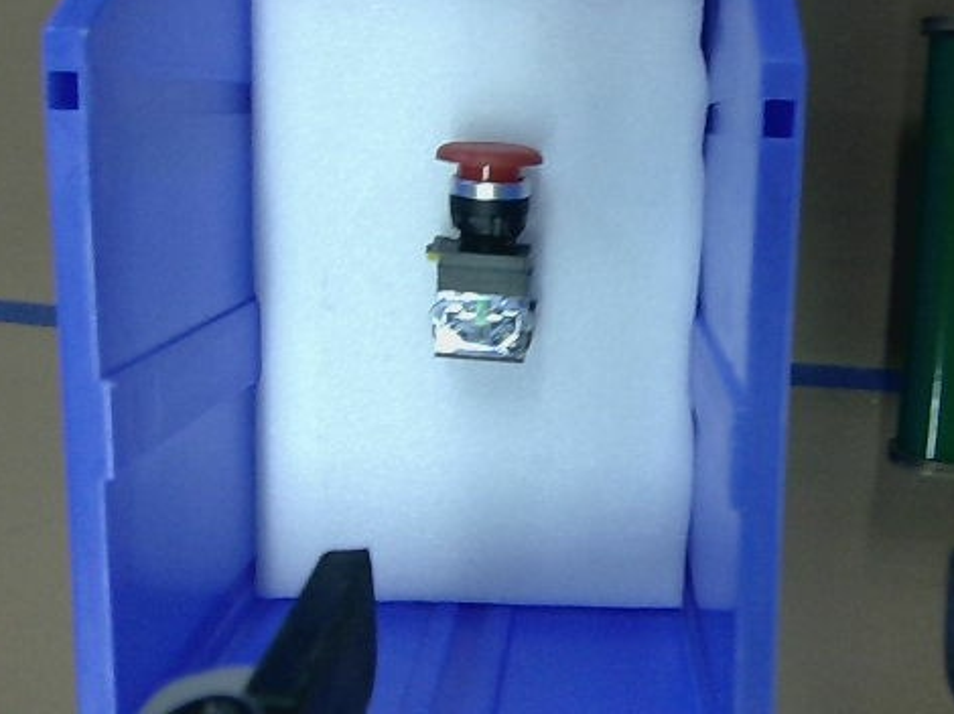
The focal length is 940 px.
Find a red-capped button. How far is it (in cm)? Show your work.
Position in the image: (484, 161)
Opposite edges: (457, 162), (540, 162)
Size in the image = 540 - 457 = 83 px
True size: about 2.9 cm
Distance from the camera = focal length * true size / size in the image = 940 * 2.9 / 83 = 32.8 cm
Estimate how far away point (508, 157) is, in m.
0.329
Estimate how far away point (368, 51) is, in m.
0.336
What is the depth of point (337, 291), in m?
0.346
